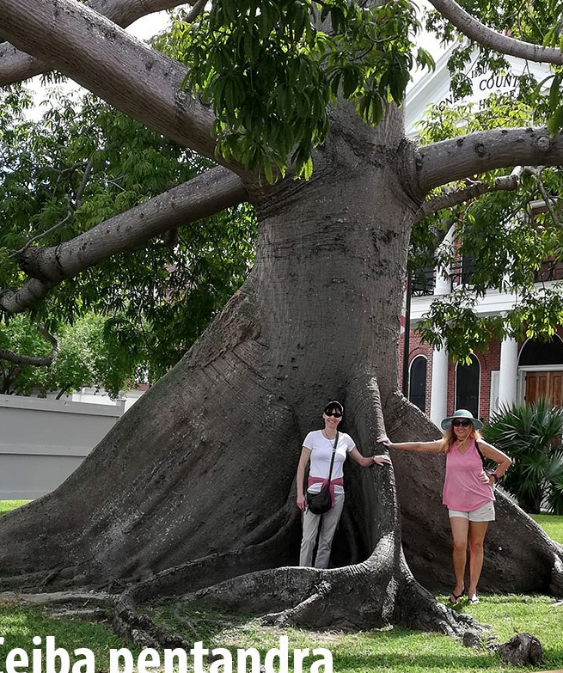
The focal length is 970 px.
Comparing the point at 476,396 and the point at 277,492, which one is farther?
the point at 476,396

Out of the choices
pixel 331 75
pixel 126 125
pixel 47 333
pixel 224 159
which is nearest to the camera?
pixel 331 75

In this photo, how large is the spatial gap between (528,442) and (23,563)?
47.2ft

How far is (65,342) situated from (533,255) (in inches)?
902

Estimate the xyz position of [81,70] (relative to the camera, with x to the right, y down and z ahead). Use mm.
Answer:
(-1531, -2037, 7426)

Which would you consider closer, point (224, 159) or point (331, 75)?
point (331, 75)

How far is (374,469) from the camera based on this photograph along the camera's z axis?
794cm

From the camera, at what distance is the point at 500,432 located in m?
20.8

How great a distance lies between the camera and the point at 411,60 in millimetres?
5812

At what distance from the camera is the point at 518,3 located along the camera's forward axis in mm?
14135

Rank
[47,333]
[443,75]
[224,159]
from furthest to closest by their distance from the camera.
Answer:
[443,75] > [47,333] > [224,159]

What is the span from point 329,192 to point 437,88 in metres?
20.8

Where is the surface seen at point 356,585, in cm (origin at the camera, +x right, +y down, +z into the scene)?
(53, 177, 683)

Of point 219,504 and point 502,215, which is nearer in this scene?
point 219,504

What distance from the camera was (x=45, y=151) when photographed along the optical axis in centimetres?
1462

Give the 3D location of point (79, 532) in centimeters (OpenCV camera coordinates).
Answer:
(-174, 169, 828)

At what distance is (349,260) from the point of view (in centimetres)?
869

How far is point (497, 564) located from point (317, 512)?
2.15 metres

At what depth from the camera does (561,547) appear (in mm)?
9151

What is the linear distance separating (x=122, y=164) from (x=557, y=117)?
314 inches

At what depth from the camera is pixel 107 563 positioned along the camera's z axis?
26.1 feet

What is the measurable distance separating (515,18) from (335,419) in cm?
881

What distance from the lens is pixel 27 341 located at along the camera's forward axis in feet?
110
